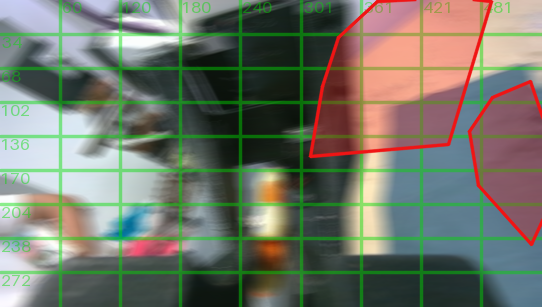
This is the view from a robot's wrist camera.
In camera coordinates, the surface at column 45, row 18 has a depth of 82.7cm.
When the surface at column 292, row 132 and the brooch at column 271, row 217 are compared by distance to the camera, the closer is the brooch at column 271, row 217.
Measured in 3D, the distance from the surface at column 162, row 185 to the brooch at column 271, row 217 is 299.6cm.
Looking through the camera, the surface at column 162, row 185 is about 286.8cm away.
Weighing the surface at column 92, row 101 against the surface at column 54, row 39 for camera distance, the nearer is the surface at column 54, row 39.
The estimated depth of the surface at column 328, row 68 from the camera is 13.0cm.
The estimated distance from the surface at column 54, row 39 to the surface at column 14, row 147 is 184.9cm.
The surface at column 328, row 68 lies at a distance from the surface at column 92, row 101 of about 211.1cm.
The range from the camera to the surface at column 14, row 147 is 216.2cm.
